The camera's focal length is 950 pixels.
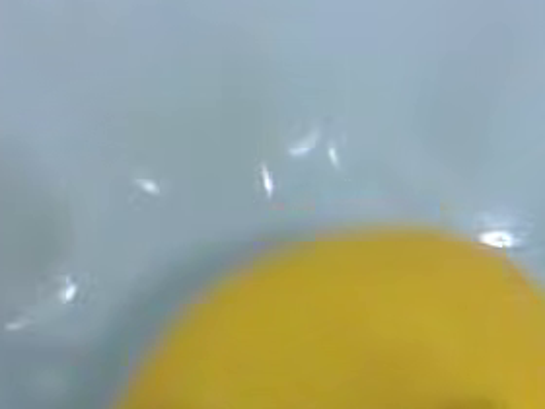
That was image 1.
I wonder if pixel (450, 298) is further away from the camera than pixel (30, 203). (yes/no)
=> no
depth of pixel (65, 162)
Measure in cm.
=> 18.4 cm
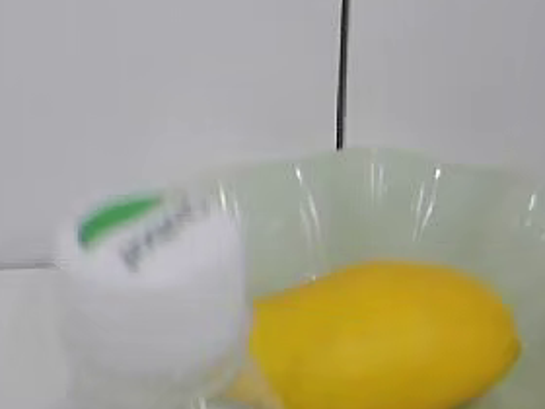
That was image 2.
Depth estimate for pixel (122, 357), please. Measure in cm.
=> 15.4 cm
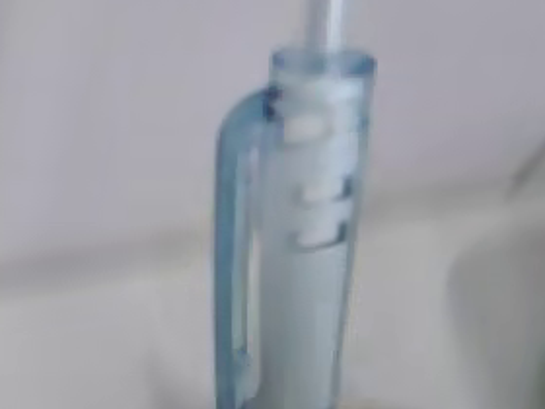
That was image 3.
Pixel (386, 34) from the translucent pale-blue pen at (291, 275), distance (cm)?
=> 24.4 cm
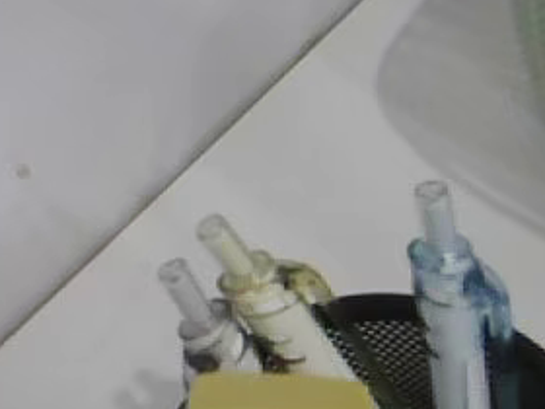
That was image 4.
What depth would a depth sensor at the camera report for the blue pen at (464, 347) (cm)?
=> 15.9 cm
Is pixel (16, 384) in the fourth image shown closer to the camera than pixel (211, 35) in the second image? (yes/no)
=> yes
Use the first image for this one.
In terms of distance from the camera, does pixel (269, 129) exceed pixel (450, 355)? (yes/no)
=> yes
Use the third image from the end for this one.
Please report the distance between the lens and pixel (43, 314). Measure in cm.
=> 42.0 cm
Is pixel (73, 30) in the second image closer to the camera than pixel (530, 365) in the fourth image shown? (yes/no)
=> no
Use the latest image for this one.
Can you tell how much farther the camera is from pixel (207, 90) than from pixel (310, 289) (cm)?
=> 14.7 cm
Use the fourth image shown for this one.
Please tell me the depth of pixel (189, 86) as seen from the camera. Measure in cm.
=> 31.1 cm
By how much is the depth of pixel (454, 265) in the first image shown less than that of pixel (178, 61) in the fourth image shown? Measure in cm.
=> 14.0 cm
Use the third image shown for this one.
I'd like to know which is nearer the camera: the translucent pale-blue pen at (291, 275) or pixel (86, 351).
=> the translucent pale-blue pen at (291, 275)
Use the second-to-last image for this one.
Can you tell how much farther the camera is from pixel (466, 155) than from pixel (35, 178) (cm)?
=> 8.9 cm
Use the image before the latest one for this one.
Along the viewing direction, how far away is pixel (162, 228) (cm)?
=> 39.0 cm
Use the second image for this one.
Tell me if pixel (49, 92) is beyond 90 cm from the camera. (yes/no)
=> no
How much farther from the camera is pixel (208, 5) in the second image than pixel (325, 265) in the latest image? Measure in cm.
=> 10.9 cm
